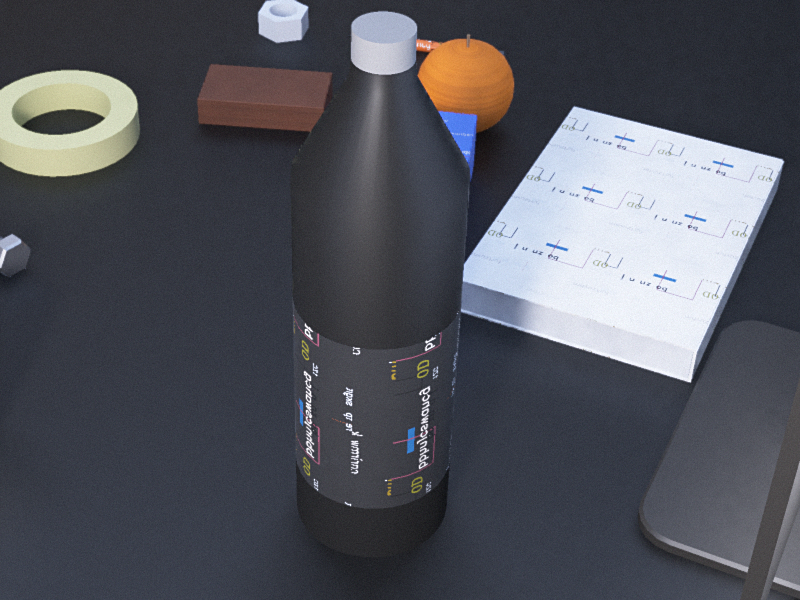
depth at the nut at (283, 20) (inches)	50.2
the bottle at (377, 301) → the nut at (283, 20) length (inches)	24.2
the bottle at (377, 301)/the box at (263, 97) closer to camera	bottle
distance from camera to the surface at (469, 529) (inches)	33.7
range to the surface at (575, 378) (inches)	37.8
